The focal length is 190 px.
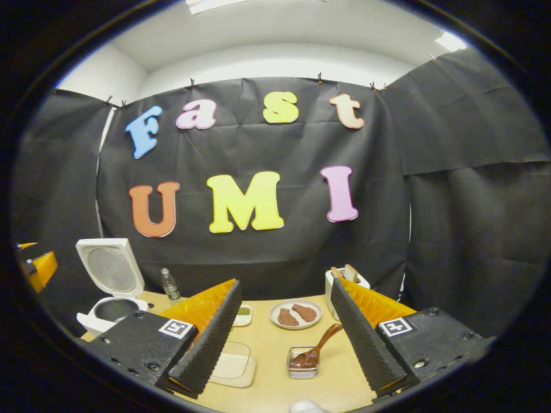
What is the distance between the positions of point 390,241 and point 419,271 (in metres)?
0.287

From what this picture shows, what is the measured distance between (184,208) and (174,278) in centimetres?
40.9

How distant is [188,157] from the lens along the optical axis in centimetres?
84.1

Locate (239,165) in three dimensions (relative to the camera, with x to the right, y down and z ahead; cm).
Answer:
(-17.9, -22.8, 87.7)

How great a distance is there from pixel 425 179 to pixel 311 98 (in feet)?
2.892

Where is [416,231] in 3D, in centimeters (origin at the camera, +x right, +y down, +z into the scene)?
(81.7, 16.1, 84.0)

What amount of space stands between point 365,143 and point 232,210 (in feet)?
2.798

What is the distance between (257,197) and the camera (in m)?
0.888

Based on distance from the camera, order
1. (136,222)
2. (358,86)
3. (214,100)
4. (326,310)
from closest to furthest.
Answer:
(326,310)
(136,222)
(214,100)
(358,86)

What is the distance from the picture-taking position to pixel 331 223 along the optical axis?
0.894 m

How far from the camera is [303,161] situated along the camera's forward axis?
92.6 centimetres

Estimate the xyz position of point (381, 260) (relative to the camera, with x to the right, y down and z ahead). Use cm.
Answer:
(60.3, 34.8, 89.4)

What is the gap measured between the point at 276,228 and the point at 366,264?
55.5 centimetres

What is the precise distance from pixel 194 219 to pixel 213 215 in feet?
0.310

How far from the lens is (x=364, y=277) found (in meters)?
0.883

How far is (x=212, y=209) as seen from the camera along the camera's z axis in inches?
33.58

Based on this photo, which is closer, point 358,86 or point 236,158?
point 236,158

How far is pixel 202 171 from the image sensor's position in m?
0.852

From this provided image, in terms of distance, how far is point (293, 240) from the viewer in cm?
87.3

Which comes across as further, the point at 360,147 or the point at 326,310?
the point at 360,147

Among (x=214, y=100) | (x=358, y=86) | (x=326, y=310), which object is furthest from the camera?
(x=358, y=86)

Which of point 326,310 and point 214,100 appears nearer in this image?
point 326,310

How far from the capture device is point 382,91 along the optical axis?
1.012 metres
